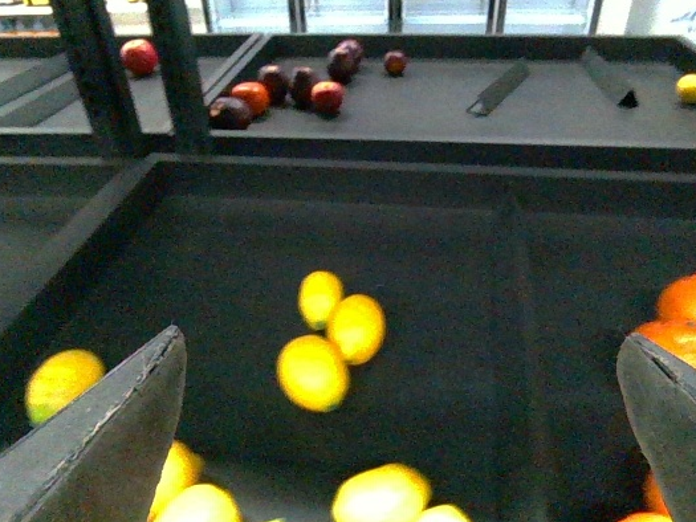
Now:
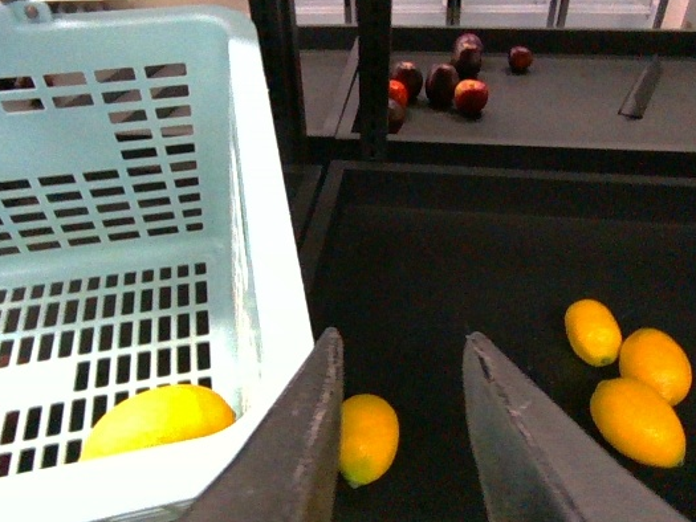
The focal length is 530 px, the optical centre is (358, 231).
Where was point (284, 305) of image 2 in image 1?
moved
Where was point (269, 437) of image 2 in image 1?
on the gripper
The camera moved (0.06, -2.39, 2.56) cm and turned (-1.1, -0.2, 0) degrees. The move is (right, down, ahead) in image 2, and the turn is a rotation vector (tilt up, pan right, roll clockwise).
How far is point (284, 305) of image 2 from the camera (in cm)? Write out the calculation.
Match in image 1: it moved, so can't triangulate
Estimated depth ≈ 18.4 cm
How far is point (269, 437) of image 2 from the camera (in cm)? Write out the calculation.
Match in image 1: it moves with the camera, so can't triangulate
Estimated depth ≈ 6.9 cm
